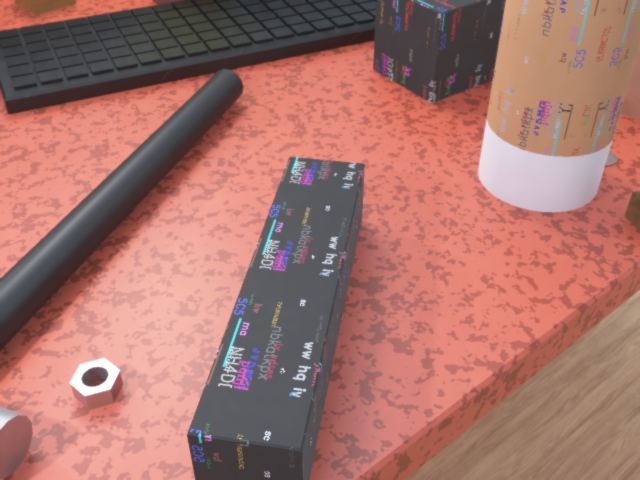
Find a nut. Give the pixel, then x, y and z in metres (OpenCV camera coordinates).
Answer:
(95, 375), at (-0.105, 0.063, 0.342)

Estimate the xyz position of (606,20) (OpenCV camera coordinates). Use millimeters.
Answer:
(145, -111, 371)

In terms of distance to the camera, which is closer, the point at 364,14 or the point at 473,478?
the point at 364,14

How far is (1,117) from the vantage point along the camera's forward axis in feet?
1.763

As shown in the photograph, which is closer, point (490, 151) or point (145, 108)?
point (490, 151)

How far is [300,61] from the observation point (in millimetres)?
610

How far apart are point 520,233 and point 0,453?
0.972 feet

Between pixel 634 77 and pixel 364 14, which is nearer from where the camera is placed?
pixel 634 77

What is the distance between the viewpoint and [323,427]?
12.77 inches

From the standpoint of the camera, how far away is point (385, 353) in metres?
0.358

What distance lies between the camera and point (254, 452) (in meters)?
0.274

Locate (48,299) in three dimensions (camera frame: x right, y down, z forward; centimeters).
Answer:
(-14.0, 3.1, 37.6)

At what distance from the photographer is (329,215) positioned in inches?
14.90

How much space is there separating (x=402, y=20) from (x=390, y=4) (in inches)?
0.65

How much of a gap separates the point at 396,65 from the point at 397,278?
0.232 metres

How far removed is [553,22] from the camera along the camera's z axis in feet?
1.242

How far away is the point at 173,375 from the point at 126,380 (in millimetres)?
22

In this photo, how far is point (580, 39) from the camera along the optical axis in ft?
1.241
